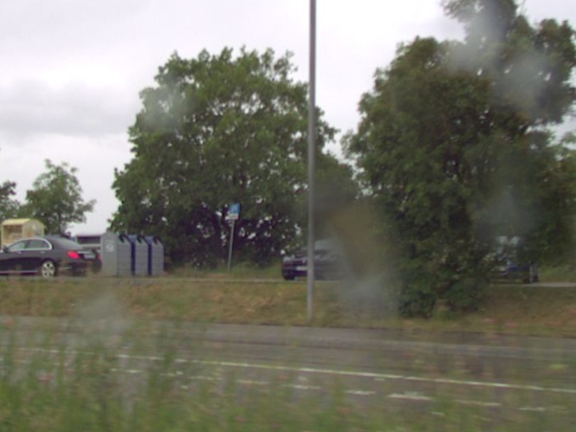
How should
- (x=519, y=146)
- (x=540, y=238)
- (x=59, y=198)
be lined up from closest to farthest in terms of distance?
(x=519, y=146) < (x=540, y=238) < (x=59, y=198)

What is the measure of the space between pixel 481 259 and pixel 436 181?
187 cm

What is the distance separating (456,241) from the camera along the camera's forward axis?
17.8m

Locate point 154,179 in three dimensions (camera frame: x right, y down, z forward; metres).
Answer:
(-5.82, -1.53, 37.08)

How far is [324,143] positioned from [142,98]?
9.38 m

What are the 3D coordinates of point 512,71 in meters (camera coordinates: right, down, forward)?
(4.03, -2.55, 16.49)

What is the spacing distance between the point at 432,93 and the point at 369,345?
13.6 meters

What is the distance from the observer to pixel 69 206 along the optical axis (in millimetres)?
40411

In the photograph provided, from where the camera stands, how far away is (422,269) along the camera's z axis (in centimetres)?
1801

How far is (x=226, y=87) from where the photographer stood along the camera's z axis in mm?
37579

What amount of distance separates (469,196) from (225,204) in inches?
755

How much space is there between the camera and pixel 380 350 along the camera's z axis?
3.86m

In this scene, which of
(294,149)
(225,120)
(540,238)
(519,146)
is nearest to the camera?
(519,146)

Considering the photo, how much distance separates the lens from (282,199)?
35542 millimetres

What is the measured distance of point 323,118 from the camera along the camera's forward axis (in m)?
38.6

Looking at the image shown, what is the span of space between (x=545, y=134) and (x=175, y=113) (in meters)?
21.7

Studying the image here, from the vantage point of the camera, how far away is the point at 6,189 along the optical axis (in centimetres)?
3426

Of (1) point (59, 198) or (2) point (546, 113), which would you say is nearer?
(2) point (546, 113)

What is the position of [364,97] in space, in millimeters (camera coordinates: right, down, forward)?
(2388, -3726, 28665)

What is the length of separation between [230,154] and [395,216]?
705 inches

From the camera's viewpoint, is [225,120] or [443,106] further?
[225,120]

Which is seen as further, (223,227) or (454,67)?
(223,227)

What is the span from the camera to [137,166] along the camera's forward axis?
40.4 meters
